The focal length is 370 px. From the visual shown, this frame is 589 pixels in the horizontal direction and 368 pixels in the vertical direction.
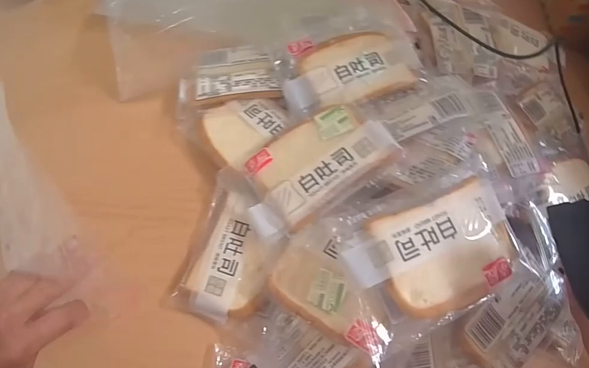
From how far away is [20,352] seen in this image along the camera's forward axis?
192 millimetres

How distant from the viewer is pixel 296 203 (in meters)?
0.299

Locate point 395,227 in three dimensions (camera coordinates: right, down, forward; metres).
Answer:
(0.072, 0.030, 0.253)

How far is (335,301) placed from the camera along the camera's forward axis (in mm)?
264

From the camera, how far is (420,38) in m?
0.398

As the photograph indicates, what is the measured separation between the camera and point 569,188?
296mm

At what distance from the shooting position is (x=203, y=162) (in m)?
0.357

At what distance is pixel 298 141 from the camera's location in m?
0.324

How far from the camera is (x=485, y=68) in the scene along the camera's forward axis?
14.16 inches

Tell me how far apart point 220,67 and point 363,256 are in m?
0.254

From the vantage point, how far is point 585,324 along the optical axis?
189 millimetres

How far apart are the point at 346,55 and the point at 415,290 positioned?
0.232m

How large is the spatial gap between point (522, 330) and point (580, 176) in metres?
0.177

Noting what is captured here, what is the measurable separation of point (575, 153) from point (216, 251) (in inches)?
15.26

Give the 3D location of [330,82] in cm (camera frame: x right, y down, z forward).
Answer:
(3.4, -9.8, 34.4)

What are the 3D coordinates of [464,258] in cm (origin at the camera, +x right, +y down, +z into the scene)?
(12.4, 5.1, 24.1)

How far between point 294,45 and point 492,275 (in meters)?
0.279
